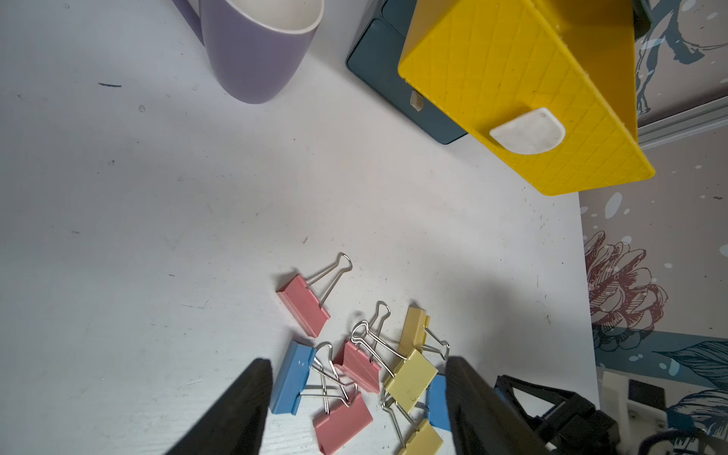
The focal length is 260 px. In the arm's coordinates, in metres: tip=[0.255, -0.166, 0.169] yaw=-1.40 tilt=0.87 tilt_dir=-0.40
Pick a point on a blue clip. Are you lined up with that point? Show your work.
Blue clip: at (292, 380)
Where the gripper would land, going straight down: (263, 320)
Error right in the image ≈ 0.024 m
Error up in the image ≈ -0.047 m
Image right, in the arm's axes = (cos(yaw), sin(yaw)) = (cos(-1.40), sin(-1.40)) = (0.170, -0.985)
Image up, in the arm's axes = (-sin(yaw), cos(yaw)) = (0.985, 0.170)
Move = error right × image right + error up × image up = 0.024 × (0.170, -0.985) + (-0.047) × (0.985, 0.170) = (-0.042, -0.032) m
Target = tip + move = (0.255, -0.166) + (-0.042, -0.032) = (0.213, -0.198) m
Length of the move = √((-0.042)² + (-0.032)²) = 0.053 m
Lined up (within 0.02 m)? 0.053 ≥ 0.02, so no
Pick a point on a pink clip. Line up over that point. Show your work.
Pink clip: at (352, 361)
Where the gripper would land, going straight down: (263, 320)
Error right in the image ≈ 0.084 m
Error up in the image ≈ -0.040 m
Image right, in the arm's axes = (cos(yaw), sin(yaw)) = (cos(-1.40), sin(-1.40)) = (0.170, -0.985)
Image up, in the arm's axes = (-sin(yaw), cos(yaw)) = (0.985, 0.170)
Move = error right × image right + error up × image up = 0.084 × (0.170, -0.985) + (-0.040) × (0.985, 0.170) = (-0.025, -0.090) m
Target = tip + move = (0.255, -0.166) + (-0.025, -0.090) = (0.230, -0.256) m
Length of the move = √((-0.025)² + (-0.090)²) = 0.093 m
Lined up to begin with (within 0.02 m)? 0.093 ≥ 0.02, so no
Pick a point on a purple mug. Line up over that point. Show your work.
Purple mug: at (256, 35)
Where the gripper would land, going straight down: (263, 320)
Error right in the image ≈ -0.039 m
Error up in the image ≈ 0.179 m
Image right, in the arm's axes = (cos(yaw), sin(yaw)) = (cos(-1.40), sin(-1.40)) = (0.170, -0.985)
Image up, in the arm's axes = (-sin(yaw), cos(yaw)) = (0.985, 0.170)
Move = error right × image right + error up × image up = -0.039 × (0.170, -0.985) + 0.179 × (0.985, 0.170) = (0.170, 0.069) m
Target = tip + move = (0.255, -0.166) + (0.170, 0.069) = (0.425, -0.097) m
Length of the move = √(0.170² + 0.069²) = 0.183 m
Lined up to begin with (within 0.02 m)? 0.183 ≥ 0.02, so no
